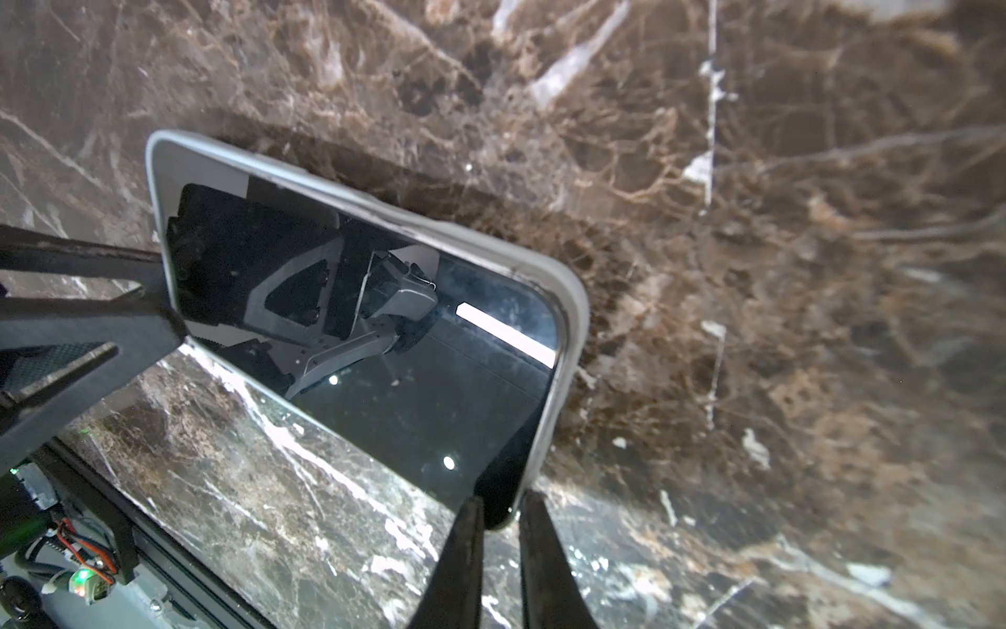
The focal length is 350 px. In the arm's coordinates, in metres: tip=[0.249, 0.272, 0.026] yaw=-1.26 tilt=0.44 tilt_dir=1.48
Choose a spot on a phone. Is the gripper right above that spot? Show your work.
Phone: pixel (403, 326)
Where the gripper would land: (504, 503)
Gap right in the picture ≈ -0.029 m
Gap up in the picture ≈ 0.045 m
Picture right, in the arm's axes = (cos(yaw), sin(yaw)) = (cos(-1.26), sin(-1.26)) = (0.306, -0.952)
Picture up, in the arm's axes = (-sin(yaw), cos(yaw)) = (0.952, 0.306)
Move = gap right · picture right + gap up · picture up = -0.029 · (0.306, -0.952) + 0.045 · (0.952, 0.306) = (0.034, 0.041) m
Target = tip + move = (0.249, 0.272) + (0.034, 0.041) = (0.283, 0.313) m
Distance to move = √(0.034² + 0.041²) = 0.053 m
Lined up (within 0.02 m)? 0.053 ≥ 0.02, so no
